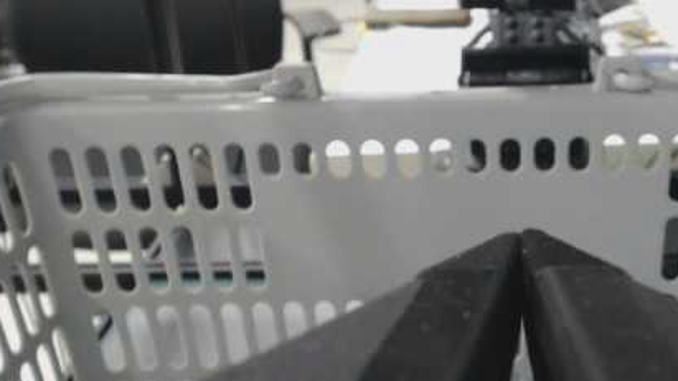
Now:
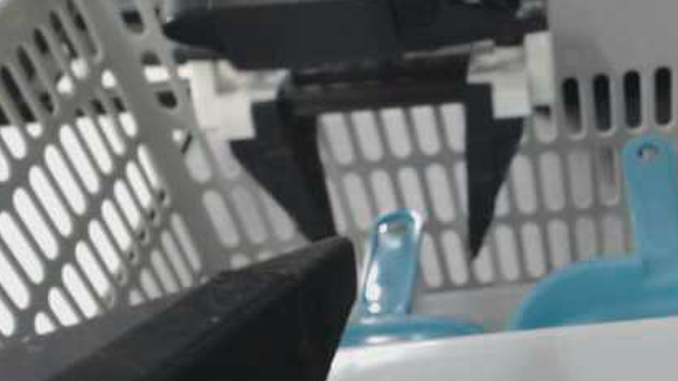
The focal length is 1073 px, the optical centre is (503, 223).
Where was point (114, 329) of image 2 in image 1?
on the gripper
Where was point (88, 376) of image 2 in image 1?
on the gripper
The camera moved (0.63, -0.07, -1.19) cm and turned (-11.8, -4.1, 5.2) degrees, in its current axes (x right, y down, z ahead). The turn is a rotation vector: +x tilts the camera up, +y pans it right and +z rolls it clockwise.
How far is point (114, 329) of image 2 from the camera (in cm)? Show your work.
Match in image 1: it moves with the camera, so can't triangulate
Estimated depth ≈ 10.7 cm
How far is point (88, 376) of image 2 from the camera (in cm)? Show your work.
Match in image 1: it moves with the camera, so can't triangulate
Estimated depth ≈ 9.3 cm
